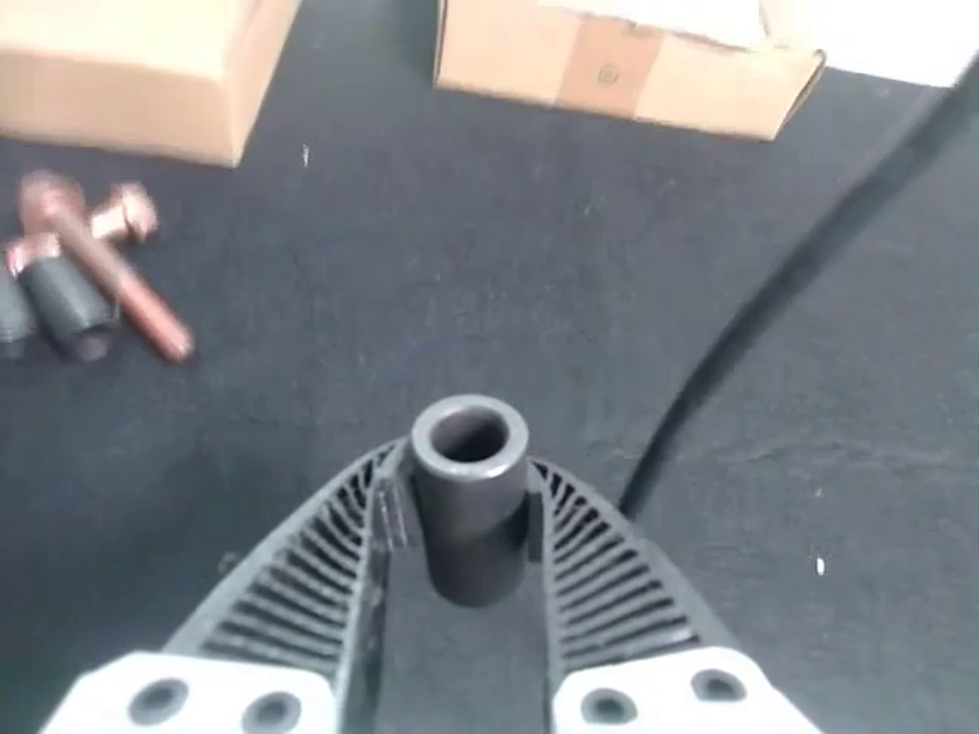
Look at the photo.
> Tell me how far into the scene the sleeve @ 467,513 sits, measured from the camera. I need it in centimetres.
~11.4 centimetres
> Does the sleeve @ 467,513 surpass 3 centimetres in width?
no
